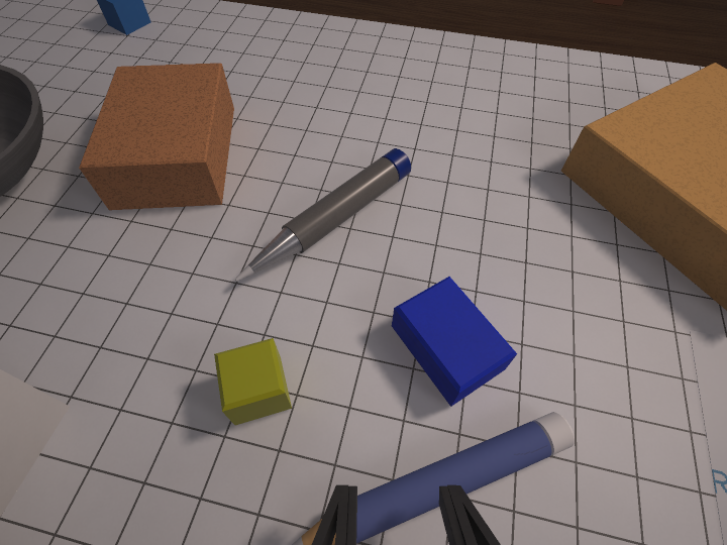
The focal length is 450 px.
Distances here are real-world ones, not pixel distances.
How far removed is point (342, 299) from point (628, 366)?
118mm

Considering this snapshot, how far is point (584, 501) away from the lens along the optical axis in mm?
152

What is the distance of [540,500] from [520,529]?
12mm

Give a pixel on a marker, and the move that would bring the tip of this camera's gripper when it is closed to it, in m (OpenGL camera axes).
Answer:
[456,470], offset (0.020, -0.001, -0.017)

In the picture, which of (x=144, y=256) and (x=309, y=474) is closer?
(x=309, y=474)

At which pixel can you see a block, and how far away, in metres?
(451, 340), 0.162 metres

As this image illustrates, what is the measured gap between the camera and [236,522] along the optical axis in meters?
0.147

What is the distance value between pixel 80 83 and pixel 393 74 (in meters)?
0.191

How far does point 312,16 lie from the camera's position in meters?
0.316

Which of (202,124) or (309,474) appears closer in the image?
(309,474)

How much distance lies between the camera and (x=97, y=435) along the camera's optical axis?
0.161 m

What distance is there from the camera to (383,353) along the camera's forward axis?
0.180 meters

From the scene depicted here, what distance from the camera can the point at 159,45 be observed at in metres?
0.295

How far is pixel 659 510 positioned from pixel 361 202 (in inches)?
6.38

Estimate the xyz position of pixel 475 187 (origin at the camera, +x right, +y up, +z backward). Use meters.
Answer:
(0.057, 0.044, -0.229)

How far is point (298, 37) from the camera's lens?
301mm

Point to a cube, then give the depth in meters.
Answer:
(251,382), 0.151 meters

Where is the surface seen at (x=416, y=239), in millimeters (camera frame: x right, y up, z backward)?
(25, 15, -211)

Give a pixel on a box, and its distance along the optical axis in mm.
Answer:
(162, 137), 203 mm

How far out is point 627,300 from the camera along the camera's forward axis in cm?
19.4

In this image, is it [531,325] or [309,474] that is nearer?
[309,474]
